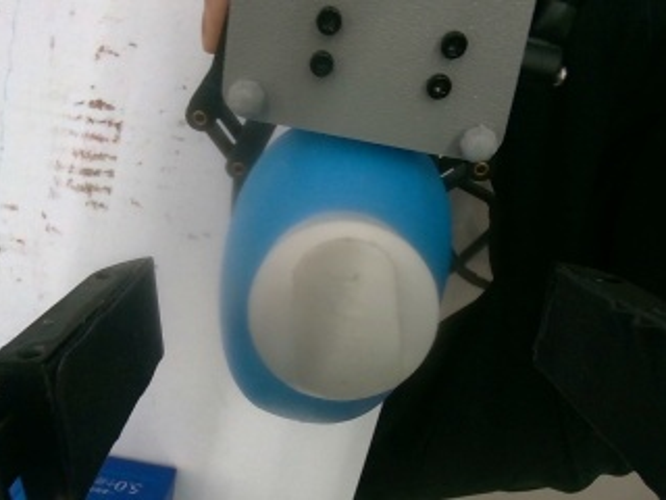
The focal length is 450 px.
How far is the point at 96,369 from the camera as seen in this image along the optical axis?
8.3 centimetres

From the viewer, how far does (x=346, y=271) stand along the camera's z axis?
75 millimetres

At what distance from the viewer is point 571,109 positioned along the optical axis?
0.379 m

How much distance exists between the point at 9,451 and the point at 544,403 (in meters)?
0.474

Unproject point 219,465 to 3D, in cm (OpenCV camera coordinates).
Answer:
(-8.9, 16.8, 34.6)

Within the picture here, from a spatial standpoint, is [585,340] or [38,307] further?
[38,307]

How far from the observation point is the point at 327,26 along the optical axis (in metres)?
0.070

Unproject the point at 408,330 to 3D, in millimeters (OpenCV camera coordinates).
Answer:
(13, 14, 79)

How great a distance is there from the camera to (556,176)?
1.303 feet

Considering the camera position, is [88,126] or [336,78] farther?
[88,126]

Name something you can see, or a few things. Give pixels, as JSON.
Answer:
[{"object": "blue label strip", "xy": [105, 478]}]

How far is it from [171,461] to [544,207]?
14.78 inches

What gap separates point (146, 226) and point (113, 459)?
0.599ft

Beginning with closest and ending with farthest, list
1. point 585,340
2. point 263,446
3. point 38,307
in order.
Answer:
point 585,340, point 38,307, point 263,446

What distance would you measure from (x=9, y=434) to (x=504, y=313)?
1.433 feet

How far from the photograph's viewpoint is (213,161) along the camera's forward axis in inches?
11.86

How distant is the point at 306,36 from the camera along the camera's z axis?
72mm

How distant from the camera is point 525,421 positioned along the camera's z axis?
45.7cm
